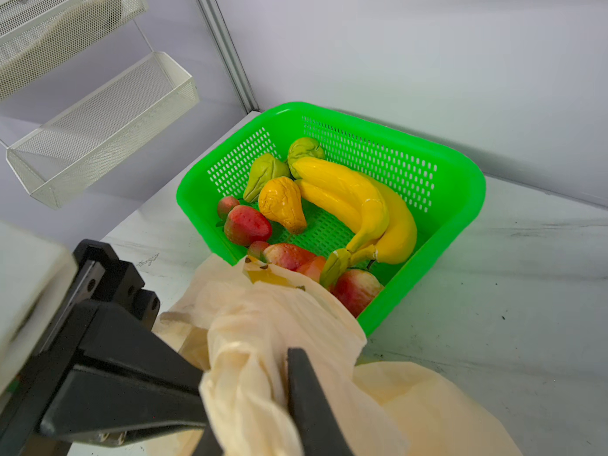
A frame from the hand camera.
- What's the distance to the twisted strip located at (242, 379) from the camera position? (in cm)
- 7.9 centimetres
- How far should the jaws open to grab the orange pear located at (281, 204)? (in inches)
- 2.4 inches
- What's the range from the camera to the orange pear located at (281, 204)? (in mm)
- 429 millimetres
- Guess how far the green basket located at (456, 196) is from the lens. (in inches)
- 12.2 inches
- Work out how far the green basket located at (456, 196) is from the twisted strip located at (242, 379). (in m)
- 0.313 metres
